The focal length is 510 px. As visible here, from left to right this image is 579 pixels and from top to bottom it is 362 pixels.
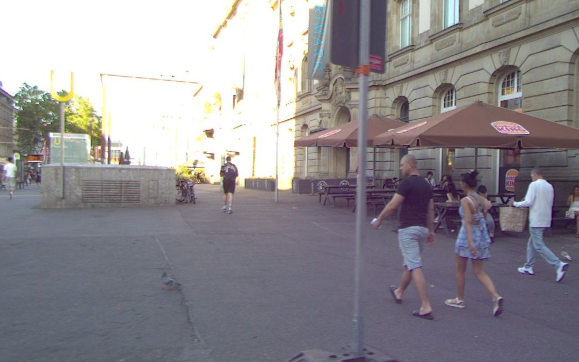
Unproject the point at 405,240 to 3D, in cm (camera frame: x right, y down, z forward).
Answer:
(128, 62, 547)

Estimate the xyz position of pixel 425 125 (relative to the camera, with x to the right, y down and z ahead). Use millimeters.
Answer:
(3292, -1274, 12003)

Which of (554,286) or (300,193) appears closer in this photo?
(554,286)

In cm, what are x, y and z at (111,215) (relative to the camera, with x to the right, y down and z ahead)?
(-479, 90, 1428)

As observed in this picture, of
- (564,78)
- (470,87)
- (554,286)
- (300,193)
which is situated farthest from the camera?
(300,193)

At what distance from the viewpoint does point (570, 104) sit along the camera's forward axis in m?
15.3

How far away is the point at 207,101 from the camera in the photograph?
190ft

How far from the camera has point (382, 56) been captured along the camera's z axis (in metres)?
3.20

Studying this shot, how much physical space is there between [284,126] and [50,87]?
26.7 metres

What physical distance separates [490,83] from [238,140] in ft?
106

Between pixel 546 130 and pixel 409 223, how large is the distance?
331 inches

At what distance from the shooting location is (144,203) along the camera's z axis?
18.1 m

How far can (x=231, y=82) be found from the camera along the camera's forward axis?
4746cm

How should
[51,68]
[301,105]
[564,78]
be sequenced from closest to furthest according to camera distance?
[564,78] → [51,68] → [301,105]

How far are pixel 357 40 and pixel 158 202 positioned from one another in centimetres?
1632

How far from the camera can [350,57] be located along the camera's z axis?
320cm

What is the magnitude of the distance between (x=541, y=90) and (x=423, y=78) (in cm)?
719

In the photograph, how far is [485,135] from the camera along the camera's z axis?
466 inches

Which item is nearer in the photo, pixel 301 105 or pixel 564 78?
pixel 564 78

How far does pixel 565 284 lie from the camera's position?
708cm

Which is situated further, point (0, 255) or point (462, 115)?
point (462, 115)

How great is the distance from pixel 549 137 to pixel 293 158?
29.4 m

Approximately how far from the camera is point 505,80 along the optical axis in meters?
18.7
